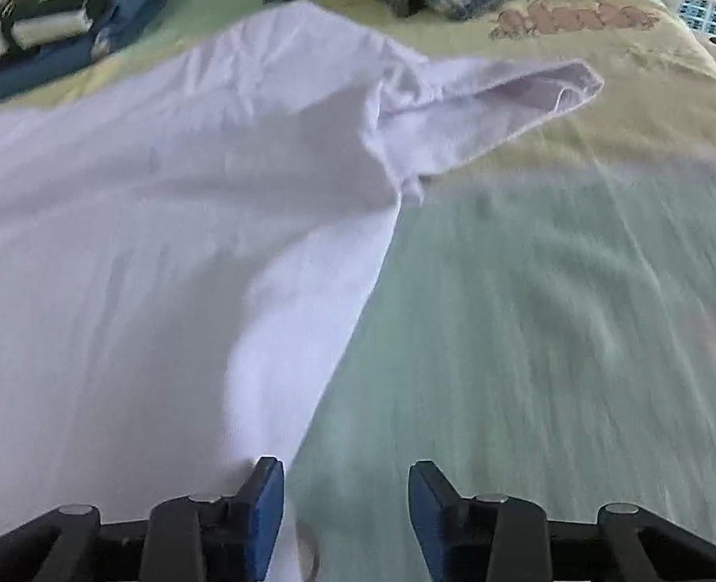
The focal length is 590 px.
Question: Now find how far the point at (549, 197) is from the point at (342, 548). Give it in inches.
Answer: About 6.8 inches.

Question: Now find how far the point at (261, 289) is from the point at (400, 480). Give it in inches.
Answer: About 4.1 inches.

Question: Now find how far the point at (388, 266) is from the point at (549, 430). Give it in inches.
Answer: About 3.9 inches.

Question: 20 inches: is the point at (388, 266) farther than that from the camera?
Answer: No.

Question: Estimate depth: the point at (414, 107). Give it in inches.
Answer: About 11.5 inches.

